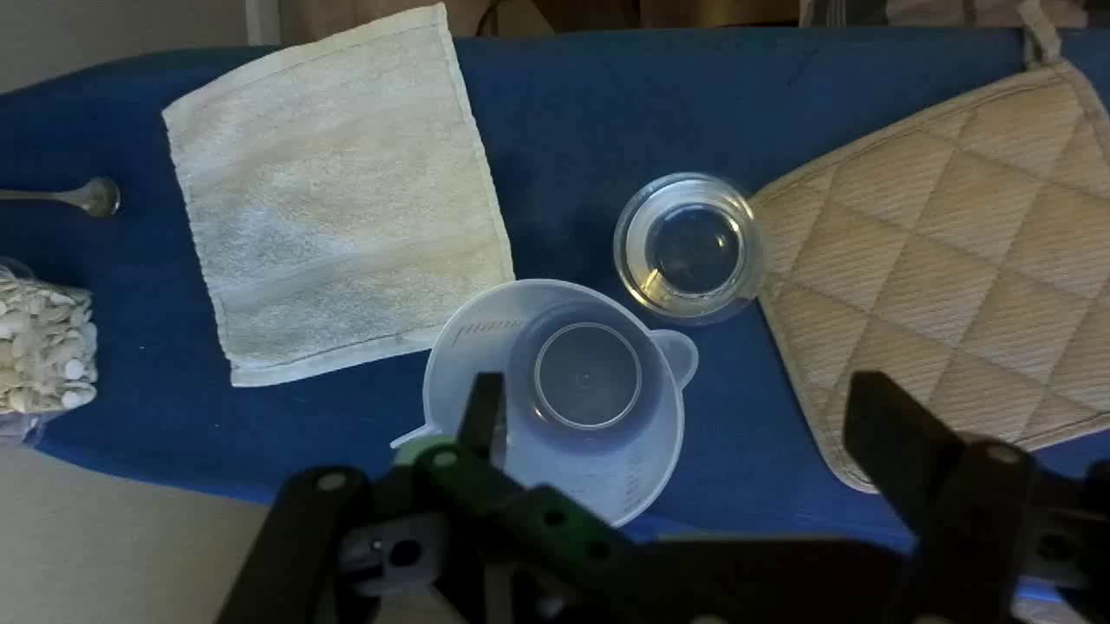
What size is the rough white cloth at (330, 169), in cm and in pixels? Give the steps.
Physical size ≈ 22.9 cm
Opposite edges: (298, 47), (381, 357)
Size in the image = √((381 - 298)² + (357 - 47)²) = 321 px
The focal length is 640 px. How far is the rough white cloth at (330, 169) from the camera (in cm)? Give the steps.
Distance = focal length × physical size / size in the image = 640 × 22.9 / 321 = 45.7 cm
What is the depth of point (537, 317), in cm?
40.6
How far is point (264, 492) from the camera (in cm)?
50.1
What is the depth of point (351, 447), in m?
0.480
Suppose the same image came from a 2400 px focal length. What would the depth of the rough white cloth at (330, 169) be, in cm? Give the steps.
Distance = focal length × physical size / size in the image = 2400 × 22.9 / 321 = 171.2 cm
